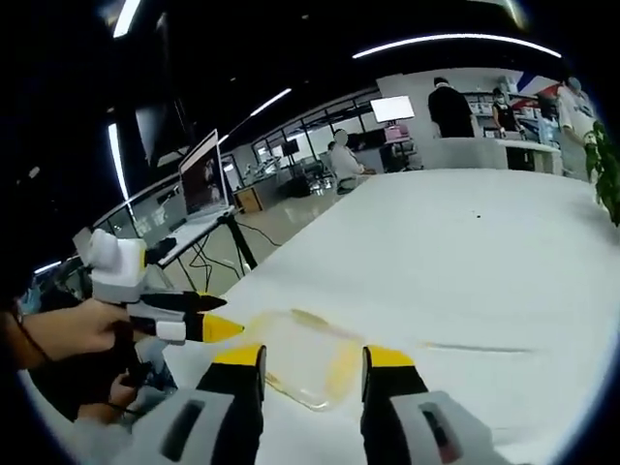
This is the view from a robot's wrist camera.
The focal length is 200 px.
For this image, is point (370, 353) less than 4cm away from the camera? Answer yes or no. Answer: No
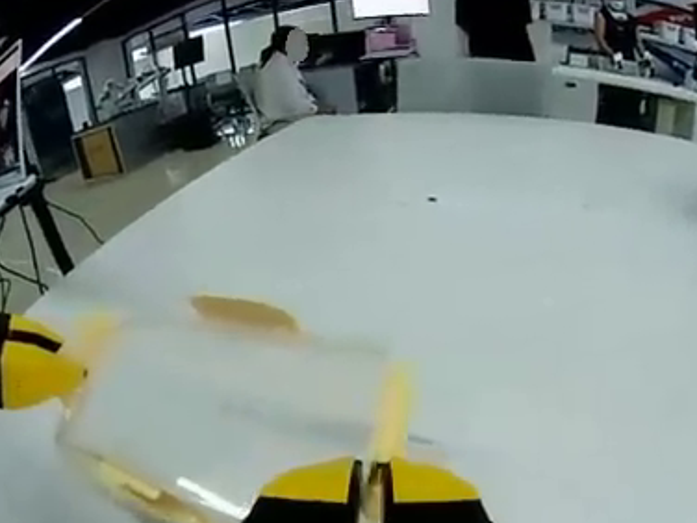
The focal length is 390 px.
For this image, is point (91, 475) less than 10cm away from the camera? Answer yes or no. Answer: No
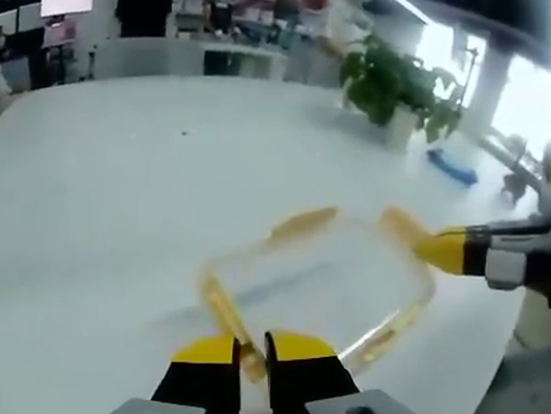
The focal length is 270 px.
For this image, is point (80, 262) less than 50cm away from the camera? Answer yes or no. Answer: Yes
